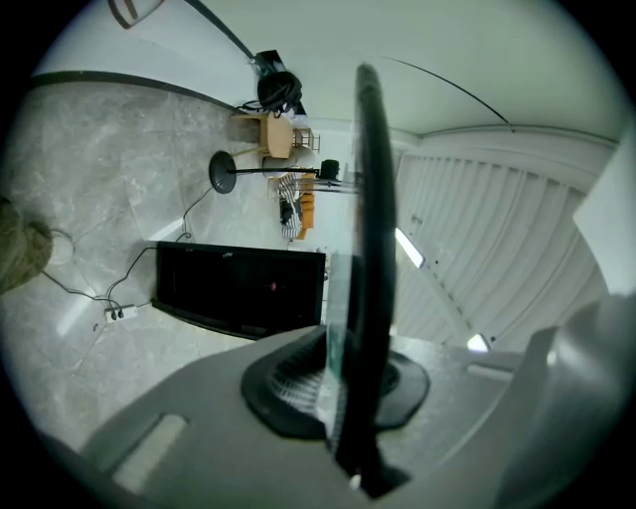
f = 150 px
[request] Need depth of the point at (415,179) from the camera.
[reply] About 2672 millimetres.
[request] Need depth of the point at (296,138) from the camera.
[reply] About 2085 millimetres.
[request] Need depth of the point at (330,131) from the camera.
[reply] About 2105 millimetres.
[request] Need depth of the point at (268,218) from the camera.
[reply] About 2490 millimetres.
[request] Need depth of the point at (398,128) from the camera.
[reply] About 1890 millimetres.
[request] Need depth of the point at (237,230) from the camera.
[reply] About 1612 millimetres.
